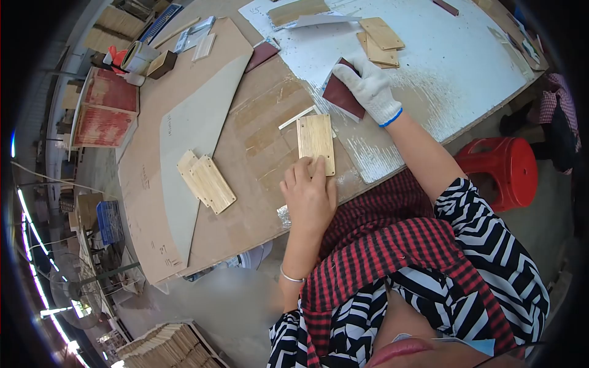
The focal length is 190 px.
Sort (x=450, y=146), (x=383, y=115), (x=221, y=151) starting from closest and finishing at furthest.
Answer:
(x=383, y=115) → (x=221, y=151) → (x=450, y=146)

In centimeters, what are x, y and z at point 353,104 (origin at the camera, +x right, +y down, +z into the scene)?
(9.3, -15.3, 28.5)

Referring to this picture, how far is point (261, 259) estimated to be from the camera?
0.94 metres

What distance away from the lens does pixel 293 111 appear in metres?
0.36

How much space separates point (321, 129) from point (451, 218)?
0.909 ft

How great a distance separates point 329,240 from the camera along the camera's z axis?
451 mm

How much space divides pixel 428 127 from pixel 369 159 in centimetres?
14.6

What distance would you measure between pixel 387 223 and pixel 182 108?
621 mm

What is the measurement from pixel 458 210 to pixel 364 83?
244 mm

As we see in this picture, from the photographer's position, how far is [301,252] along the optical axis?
0.30 metres

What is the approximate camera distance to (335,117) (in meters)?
0.34

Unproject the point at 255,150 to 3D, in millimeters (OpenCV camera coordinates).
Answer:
(-92, -93, 382)

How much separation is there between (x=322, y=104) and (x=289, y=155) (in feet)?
0.40

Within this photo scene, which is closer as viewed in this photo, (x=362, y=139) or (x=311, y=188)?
(x=311, y=188)

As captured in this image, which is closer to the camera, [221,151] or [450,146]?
[221,151]

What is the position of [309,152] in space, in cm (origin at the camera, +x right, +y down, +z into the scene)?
(1.9, -7.9, 34.6)

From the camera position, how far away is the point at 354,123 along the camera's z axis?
0.33 m

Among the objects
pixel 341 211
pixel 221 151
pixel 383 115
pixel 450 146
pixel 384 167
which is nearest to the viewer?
pixel 383 115

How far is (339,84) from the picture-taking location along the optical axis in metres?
0.26

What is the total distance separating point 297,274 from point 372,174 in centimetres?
22.1

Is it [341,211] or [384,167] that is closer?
[384,167]

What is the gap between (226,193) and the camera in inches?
15.37

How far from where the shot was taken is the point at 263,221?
38.6 centimetres
